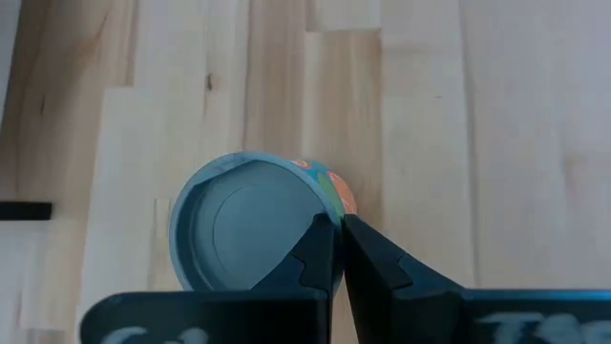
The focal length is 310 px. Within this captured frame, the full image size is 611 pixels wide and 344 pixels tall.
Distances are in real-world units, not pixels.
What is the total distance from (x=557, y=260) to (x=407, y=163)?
8.1 centimetres

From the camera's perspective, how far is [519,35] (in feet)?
0.517

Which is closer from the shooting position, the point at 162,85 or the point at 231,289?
the point at 231,289

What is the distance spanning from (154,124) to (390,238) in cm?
15.2

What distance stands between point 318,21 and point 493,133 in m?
0.113

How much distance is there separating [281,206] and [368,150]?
0.068 meters

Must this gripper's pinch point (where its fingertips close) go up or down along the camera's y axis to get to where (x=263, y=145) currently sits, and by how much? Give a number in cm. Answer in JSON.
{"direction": "up", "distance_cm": 3.5}

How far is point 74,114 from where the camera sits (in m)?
0.197

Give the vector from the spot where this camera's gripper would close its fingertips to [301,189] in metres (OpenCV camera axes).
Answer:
(-0.013, -0.014, 0.004)

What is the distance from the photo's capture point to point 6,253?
0.191 m

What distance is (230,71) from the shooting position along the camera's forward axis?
183 mm

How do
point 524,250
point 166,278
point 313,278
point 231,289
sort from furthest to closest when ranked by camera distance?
1. point 166,278
2. point 524,250
3. point 231,289
4. point 313,278

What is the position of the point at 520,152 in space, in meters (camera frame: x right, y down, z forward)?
(0.104, -0.011, 0.151)

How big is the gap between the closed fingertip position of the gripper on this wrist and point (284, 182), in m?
0.026

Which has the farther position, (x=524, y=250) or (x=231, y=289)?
(x=524, y=250)

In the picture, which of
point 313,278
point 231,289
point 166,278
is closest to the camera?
point 313,278

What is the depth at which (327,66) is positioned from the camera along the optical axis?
0.173m

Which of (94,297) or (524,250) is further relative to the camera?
(94,297)

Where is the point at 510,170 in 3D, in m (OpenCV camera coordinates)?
(0.099, -0.002, 0.150)

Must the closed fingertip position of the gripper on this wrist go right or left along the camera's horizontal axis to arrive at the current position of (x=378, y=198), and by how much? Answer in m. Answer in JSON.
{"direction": "right", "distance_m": 0.026}

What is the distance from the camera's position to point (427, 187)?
156 mm

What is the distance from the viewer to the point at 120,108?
0.192m

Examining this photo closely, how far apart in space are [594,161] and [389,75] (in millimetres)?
105

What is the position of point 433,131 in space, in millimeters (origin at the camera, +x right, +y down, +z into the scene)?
(65, -22, 159)

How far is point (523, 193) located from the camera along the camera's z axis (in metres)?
0.148

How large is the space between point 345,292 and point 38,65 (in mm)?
246

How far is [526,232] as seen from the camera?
146 millimetres
